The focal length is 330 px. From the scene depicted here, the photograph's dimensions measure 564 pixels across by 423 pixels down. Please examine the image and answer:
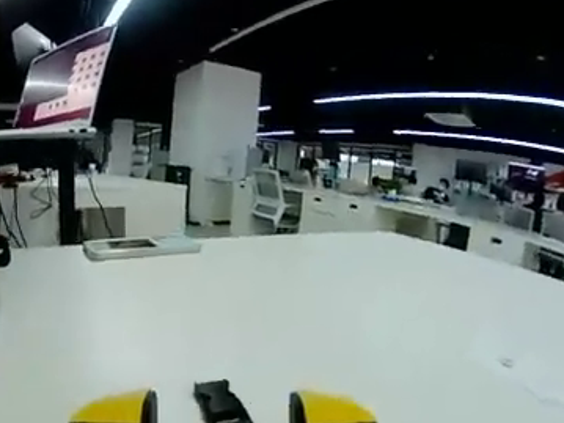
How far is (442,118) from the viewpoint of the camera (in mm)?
4621

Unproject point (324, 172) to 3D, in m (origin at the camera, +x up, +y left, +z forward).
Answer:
(0.589, -0.638, 4.923)

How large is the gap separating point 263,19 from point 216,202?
8.053ft

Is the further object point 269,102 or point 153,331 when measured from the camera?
point 269,102

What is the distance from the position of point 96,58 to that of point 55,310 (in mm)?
528

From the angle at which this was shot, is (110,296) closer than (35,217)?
Yes

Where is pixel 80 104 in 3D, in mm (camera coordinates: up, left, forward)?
(216, 365, 523)

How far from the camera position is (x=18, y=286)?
240mm

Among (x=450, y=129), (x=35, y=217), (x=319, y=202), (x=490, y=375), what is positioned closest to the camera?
(x=490, y=375)

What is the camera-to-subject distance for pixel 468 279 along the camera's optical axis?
496 millimetres

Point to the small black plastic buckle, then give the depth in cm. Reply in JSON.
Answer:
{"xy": [223, 411], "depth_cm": 13.1}

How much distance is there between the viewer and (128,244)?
0.417m

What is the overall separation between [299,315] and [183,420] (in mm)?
163

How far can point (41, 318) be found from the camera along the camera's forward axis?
19.5 cm

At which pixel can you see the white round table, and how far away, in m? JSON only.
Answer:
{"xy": [476, 332], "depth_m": 0.268}

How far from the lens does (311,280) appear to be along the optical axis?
38.9 centimetres

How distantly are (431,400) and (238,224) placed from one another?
12.291ft

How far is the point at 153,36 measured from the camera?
3582mm

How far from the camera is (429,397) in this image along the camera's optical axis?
165 mm
